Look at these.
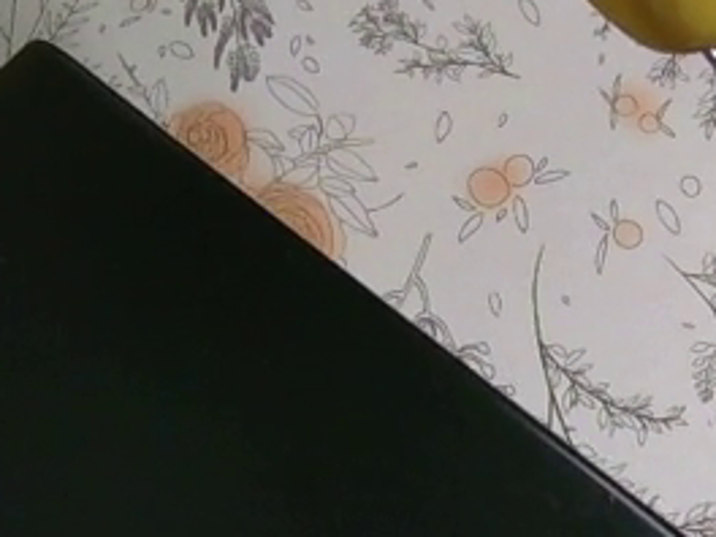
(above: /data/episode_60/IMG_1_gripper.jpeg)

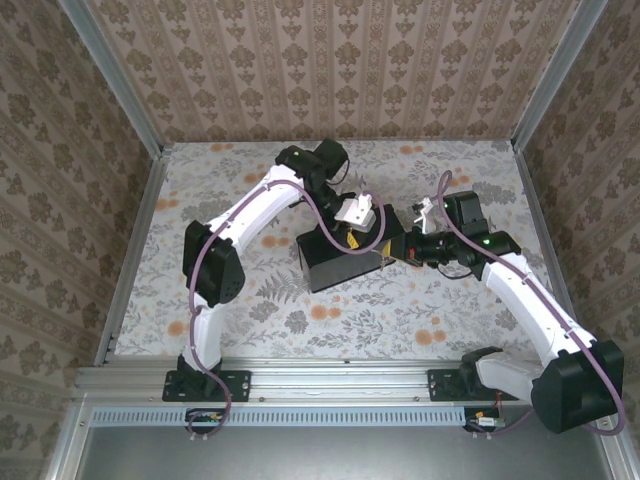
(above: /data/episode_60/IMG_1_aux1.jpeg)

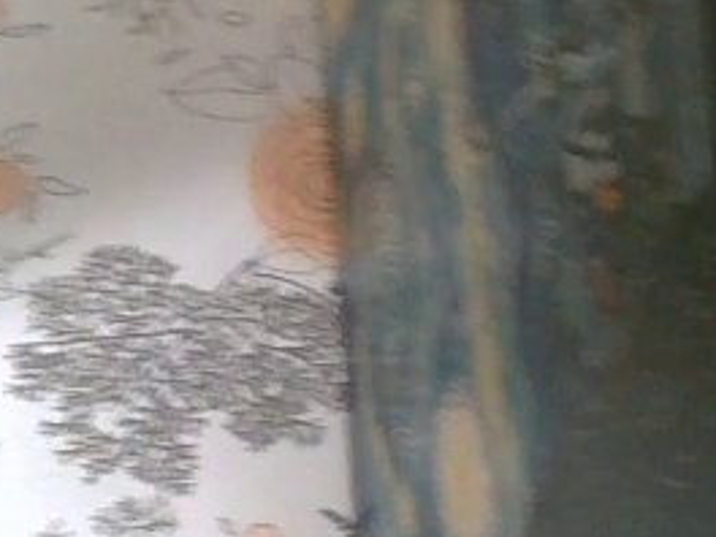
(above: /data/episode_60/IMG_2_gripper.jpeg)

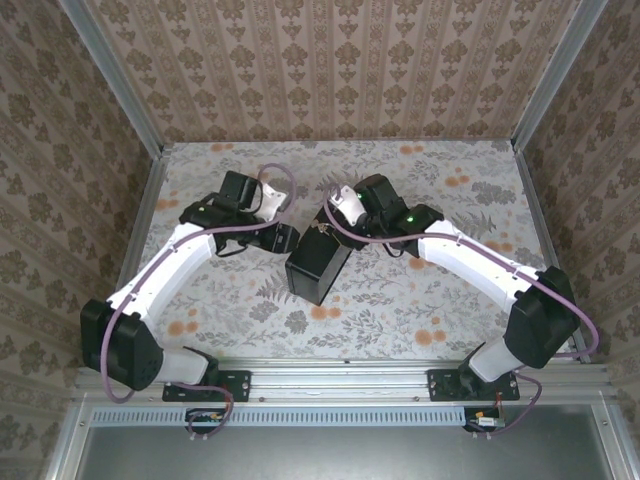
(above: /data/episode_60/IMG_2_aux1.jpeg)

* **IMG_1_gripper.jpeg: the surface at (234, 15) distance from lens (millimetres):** 350
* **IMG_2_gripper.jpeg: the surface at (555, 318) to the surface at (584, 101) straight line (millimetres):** 29
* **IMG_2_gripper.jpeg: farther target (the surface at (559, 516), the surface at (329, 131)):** surface at (329, 131)
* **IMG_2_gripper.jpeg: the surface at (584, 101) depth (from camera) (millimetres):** 131
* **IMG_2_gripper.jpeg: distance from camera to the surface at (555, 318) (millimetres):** 141
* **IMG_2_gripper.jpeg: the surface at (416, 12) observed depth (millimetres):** 198
